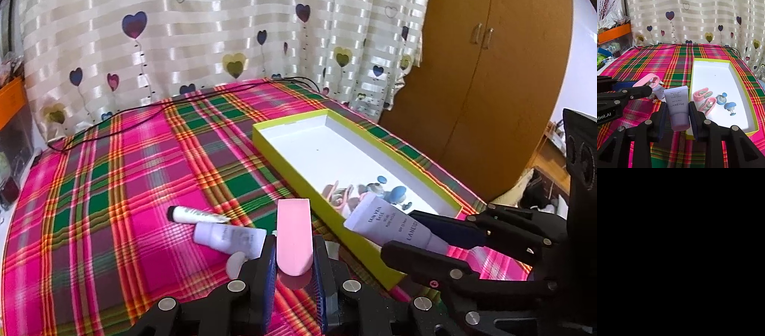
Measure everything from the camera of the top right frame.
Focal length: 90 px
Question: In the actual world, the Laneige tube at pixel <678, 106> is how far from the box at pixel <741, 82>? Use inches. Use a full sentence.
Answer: distance from the Laneige tube at pixel <678, 106> to the box at pixel <741, 82> is roughly 8.6 in

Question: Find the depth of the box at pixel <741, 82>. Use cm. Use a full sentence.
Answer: In this image, the depth of the box at pixel <741, 82> is roughly 22.6 cm.

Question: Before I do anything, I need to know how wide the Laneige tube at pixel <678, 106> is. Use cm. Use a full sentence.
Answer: The Laneige tube at pixel <678, 106> has a width of 2.6 cm.

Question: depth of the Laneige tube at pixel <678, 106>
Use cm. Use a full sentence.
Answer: Along the camera's viewing axis, the Laneige tube at pixel <678, 106> is 11.5 cm out.

